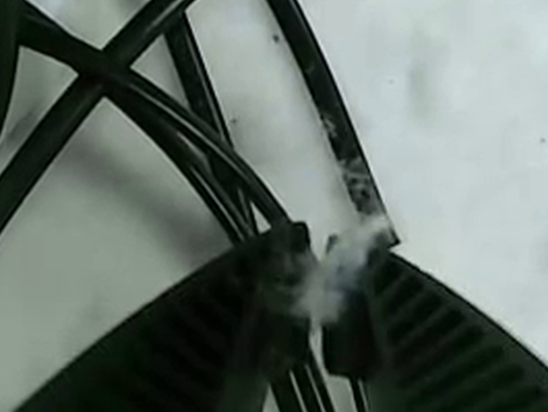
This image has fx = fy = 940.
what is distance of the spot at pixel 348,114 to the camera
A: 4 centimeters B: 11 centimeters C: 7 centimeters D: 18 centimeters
D

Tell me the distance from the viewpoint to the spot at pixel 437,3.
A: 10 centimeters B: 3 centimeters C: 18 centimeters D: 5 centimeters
C

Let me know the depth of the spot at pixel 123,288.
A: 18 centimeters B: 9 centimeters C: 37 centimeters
A

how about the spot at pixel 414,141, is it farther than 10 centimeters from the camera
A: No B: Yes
B

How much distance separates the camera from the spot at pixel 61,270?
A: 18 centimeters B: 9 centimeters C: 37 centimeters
A

